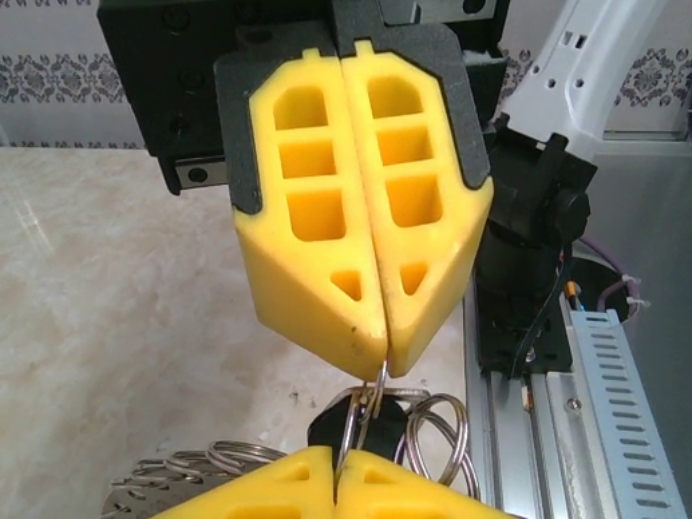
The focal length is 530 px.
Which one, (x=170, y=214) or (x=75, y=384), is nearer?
(x=75, y=384)

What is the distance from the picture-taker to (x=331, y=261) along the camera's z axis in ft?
0.311

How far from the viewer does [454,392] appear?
1.301ft

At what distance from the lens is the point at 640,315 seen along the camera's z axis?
449 mm

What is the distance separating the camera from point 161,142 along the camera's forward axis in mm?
144

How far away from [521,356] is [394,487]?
1.156ft

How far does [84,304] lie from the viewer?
490 mm

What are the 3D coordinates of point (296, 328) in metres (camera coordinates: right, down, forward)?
(-0.010, 0.014, 0.106)

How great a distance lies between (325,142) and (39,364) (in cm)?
43.2

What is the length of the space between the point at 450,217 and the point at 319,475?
0.051 meters

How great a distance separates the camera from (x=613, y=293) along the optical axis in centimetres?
47.0

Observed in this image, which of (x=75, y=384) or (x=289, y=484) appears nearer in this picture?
(x=289, y=484)

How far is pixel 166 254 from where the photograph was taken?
1.781 ft

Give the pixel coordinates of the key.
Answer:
[337,426]

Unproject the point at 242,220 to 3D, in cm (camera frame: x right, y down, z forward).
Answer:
(-1.9, -0.7, 9.6)

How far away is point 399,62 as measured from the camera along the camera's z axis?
111mm

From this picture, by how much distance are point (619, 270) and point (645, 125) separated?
0.299 meters
